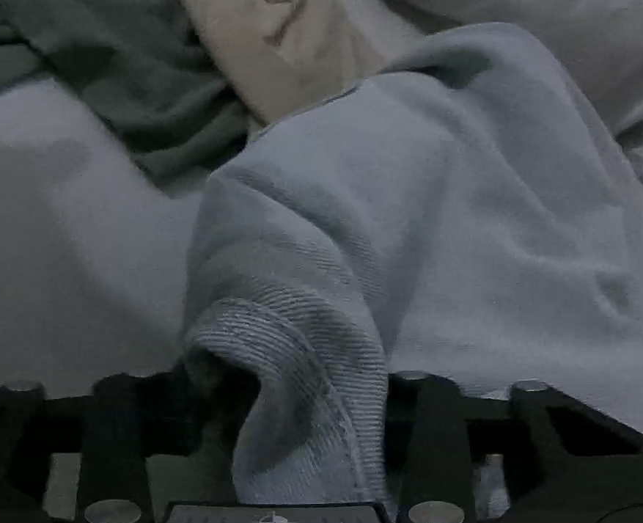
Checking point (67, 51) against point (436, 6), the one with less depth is point (67, 51).
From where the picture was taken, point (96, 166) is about 21.2 cm away.
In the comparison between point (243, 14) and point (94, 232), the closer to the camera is point (94, 232).
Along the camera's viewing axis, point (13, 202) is 17.7 cm out.
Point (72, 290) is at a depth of 17.9 cm.
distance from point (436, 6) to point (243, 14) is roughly 38.4 cm
